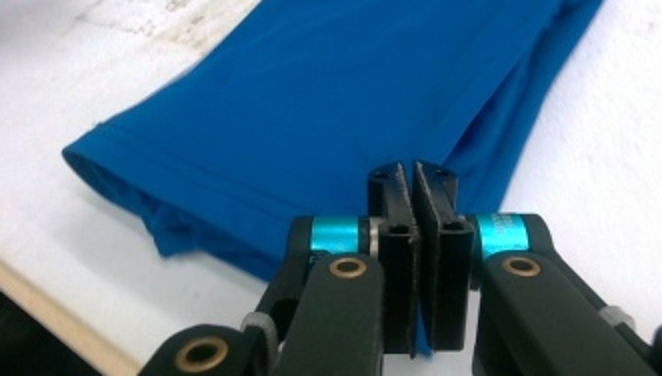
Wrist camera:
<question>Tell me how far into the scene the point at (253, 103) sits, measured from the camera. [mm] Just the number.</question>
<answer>202</answer>
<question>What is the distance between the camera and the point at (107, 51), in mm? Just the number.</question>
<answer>278</answer>
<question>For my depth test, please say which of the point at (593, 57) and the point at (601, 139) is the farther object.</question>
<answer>point at (593, 57)</answer>
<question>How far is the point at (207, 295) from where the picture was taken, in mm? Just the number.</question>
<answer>158</answer>
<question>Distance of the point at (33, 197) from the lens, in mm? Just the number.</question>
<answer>212</answer>
